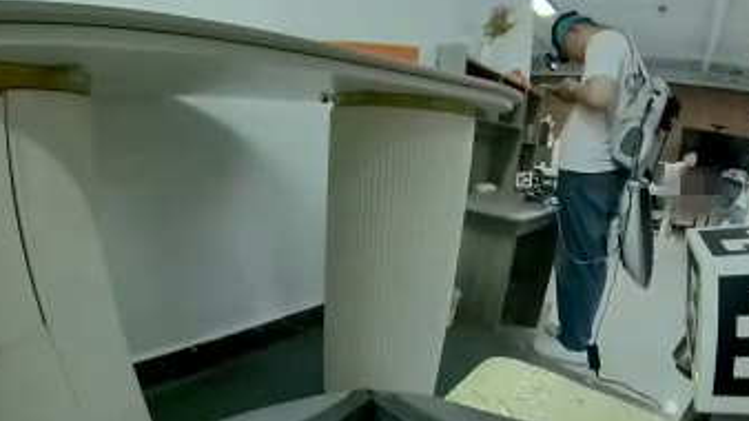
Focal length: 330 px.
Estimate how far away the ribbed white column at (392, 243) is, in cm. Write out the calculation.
Actual size ≈ 25.8 cm
Endpoints: (327, 241), (460, 246)
Size in pixels = √((460 - 327)² + (246 - 241)²) = 133 px
Distance from the camera = focal length · actual size / size in pixels = 330 · 25.8 / 133 = 64.0 cm
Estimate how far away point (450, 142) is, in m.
0.552
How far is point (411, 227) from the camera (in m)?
0.578
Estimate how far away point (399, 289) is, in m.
0.614
